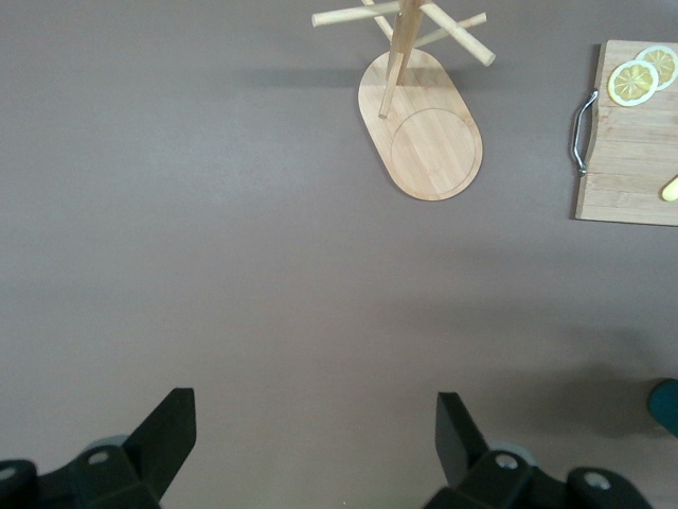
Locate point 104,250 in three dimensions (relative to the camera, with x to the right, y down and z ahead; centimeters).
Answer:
(-36.7, -1.3, 62.9)

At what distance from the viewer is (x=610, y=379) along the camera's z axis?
2.050 ft

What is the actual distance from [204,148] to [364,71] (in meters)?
0.256

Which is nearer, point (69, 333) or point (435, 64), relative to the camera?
point (435, 64)

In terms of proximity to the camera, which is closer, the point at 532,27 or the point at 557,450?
the point at 532,27

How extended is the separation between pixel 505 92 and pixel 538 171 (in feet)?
0.393

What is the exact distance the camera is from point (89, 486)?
0.312ft

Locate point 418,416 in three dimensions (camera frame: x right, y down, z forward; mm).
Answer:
(121, 248, 646)

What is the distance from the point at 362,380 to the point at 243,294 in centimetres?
22.9

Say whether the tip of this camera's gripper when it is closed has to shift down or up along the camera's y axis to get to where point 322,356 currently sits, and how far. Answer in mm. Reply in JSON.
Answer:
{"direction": "down", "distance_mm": 90}

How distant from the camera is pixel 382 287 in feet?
2.033

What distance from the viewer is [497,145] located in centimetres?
58.3

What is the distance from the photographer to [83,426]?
67.4cm

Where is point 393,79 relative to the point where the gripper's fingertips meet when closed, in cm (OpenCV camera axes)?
(6.6, -25.6, 27.7)

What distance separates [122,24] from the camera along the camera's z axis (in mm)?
580

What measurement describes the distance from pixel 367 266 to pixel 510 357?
0.856 feet

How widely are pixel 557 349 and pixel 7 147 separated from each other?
0.885 meters

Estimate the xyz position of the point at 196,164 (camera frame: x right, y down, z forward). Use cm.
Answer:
(-21.5, -13.9, 60.5)

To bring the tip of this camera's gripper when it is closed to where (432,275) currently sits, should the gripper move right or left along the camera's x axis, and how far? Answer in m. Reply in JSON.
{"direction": "right", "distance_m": 0.145}

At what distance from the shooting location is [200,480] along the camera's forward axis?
0.679m

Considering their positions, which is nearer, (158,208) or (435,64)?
(435,64)

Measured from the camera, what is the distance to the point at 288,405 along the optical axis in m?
0.653

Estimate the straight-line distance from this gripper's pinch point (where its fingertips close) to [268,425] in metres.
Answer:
0.548

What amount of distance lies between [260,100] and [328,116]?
0.102 meters

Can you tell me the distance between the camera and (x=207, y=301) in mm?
634
